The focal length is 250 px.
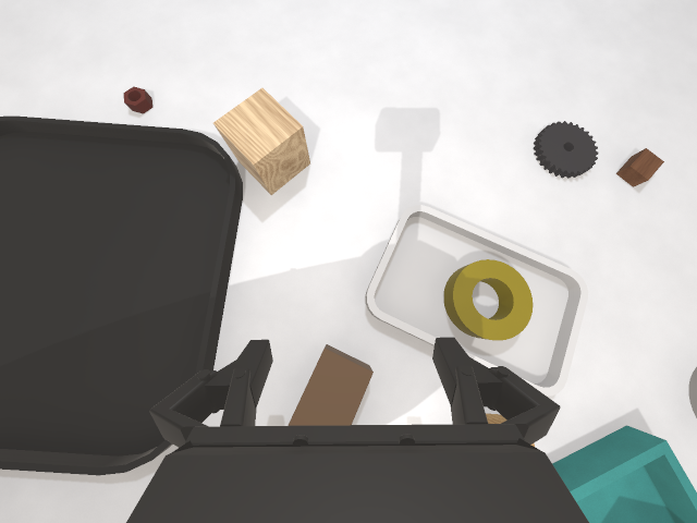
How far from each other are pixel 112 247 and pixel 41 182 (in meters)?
0.095

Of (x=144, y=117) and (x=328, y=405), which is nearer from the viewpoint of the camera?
(x=328, y=405)

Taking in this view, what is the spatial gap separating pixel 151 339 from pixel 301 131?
0.657 feet

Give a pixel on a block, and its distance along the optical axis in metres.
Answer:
(332, 390), 0.174 metres

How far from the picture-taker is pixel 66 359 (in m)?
0.196

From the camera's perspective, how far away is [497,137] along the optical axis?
0.252 meters

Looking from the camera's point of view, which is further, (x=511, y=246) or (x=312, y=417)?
(x=511, y=246)

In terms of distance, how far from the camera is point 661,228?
0.235m

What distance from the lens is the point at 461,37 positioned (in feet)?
0.911

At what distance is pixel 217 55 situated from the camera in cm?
26.5

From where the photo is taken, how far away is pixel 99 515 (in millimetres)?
178

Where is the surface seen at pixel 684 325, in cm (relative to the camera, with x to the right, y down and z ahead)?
(28.6, 5.4, 21.6)

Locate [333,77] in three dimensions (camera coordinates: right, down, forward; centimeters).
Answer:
(-1.5, -18.9, 26.2)

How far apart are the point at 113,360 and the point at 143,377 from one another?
0.090 feet

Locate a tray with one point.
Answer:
(445,253)

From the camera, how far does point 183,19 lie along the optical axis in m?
0.274

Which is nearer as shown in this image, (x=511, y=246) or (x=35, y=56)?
(x=511, y=246)

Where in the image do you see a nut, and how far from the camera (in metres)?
[135,97], 0.246 metres

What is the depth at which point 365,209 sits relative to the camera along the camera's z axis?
0.760 ft

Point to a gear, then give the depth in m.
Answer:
[565,149], 0.250 m

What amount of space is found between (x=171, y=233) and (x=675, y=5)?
0.603 metres
